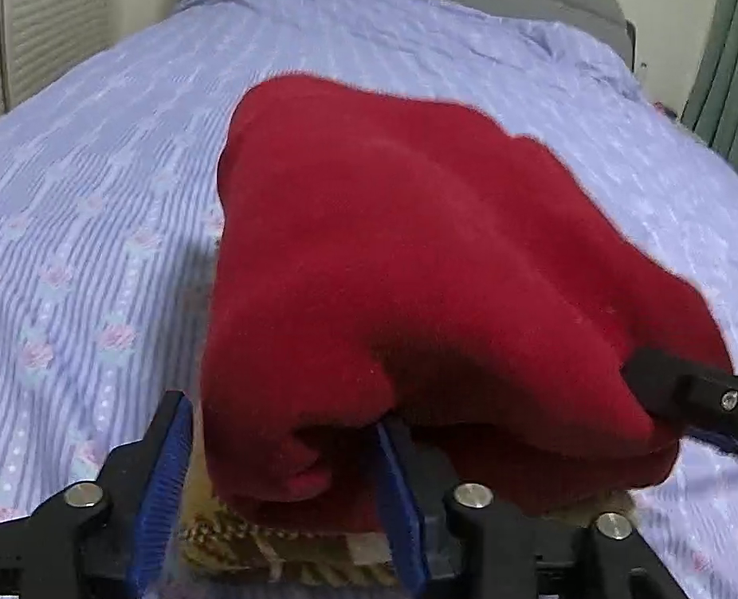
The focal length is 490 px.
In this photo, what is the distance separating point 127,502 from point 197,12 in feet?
4.14

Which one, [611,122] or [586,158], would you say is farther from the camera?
[611,122]

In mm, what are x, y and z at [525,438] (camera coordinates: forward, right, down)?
(118, 41, 35)

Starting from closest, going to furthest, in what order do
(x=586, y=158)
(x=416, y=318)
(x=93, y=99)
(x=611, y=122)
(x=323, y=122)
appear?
(x=416, y=318)
(x=323, y=122)
(x=93, y=99)
(x=586, y=158)
(x=611, y=122)

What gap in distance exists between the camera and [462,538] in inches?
2.97

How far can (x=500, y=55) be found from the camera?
1.15 metres

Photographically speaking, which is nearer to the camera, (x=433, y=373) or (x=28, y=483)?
(x=433, y=373)

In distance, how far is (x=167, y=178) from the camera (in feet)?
1.25

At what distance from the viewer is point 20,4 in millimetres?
986

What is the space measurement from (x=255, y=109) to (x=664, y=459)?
0.672 feet

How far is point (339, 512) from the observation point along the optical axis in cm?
11.6

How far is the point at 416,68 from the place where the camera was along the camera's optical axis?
2.624ft

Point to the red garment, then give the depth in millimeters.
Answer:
[441,287], 107 millimeters

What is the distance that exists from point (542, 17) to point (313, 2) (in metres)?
0.99

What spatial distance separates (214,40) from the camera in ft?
2.55

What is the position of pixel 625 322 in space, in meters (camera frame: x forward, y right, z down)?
(0.157, 0.091, 0.009)

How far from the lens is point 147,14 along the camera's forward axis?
1.72 meters

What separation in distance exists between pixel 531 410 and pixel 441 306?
0.114 ft
